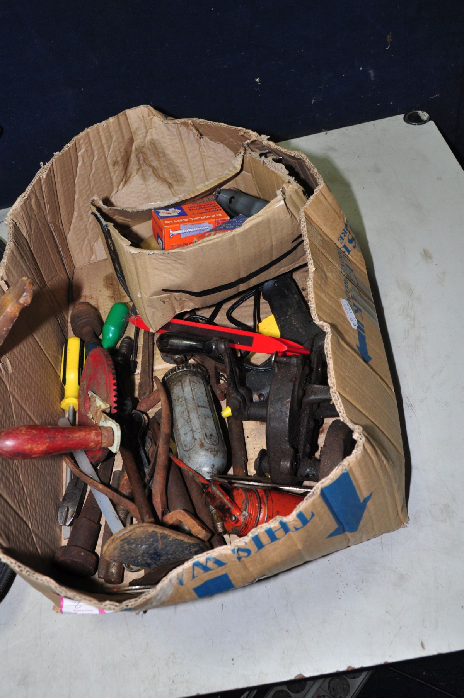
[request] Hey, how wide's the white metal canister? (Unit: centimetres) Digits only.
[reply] 4.6
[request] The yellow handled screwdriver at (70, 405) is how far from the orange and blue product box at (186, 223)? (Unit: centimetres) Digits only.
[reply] 24.9
